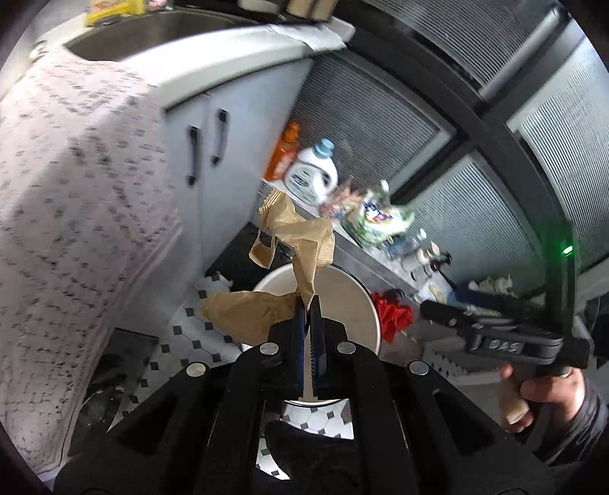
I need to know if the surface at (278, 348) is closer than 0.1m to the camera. Yes
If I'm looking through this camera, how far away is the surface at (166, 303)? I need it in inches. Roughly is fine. 25in
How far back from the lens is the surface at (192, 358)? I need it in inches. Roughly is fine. 32in
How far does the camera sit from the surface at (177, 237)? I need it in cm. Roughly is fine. 39cm
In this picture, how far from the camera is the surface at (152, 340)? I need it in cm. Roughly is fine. 66cm
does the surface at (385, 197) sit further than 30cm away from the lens Yes
